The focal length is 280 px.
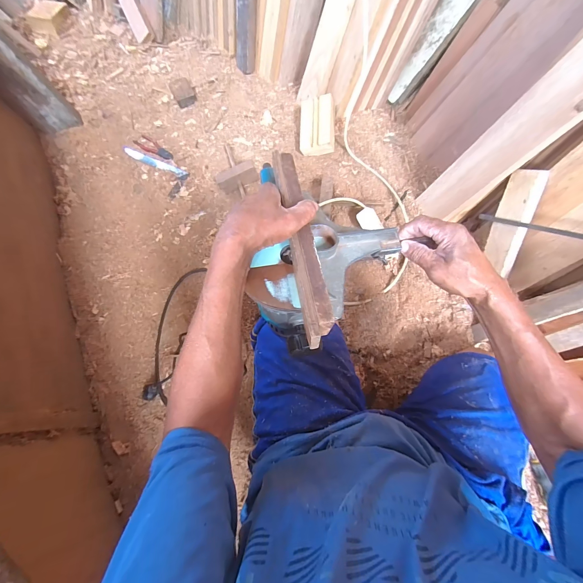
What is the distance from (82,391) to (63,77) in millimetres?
1308

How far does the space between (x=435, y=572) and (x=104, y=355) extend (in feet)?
2.648

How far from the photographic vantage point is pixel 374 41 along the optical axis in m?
0.822

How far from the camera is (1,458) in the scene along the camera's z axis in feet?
1.486

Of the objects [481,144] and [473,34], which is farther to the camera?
[473,34]

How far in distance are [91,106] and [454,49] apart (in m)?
1.312

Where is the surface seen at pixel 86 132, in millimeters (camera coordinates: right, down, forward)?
(-777, -603, 1077)

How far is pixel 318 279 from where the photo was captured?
314 mm

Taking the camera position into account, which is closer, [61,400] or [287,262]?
[287,262]

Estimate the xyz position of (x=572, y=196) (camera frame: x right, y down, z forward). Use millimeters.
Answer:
(597, -202, 603)

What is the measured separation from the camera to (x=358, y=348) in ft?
2.447

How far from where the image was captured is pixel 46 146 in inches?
40.87

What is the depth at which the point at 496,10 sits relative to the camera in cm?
77.2

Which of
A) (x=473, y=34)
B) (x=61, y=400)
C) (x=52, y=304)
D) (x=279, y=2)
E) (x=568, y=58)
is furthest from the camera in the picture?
(x=279, y=2)

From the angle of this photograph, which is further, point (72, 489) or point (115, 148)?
point (115, 148)

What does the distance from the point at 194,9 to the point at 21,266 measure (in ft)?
4.115

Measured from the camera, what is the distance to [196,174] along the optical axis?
1005mm

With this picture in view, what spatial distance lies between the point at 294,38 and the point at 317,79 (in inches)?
6.71

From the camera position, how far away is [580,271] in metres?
0.666

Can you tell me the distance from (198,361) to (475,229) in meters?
0.865

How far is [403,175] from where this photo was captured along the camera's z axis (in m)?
0.925

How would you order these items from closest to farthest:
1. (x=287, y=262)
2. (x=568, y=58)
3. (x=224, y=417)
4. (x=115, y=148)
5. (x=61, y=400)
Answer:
(x=224, y=417)
(x=287, y=262)
(x=568, y=58)
(x=61, y=400)
(x=115, y=148)

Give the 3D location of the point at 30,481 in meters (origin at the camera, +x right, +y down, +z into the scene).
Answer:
(-0.451, 0.327, 0.489)
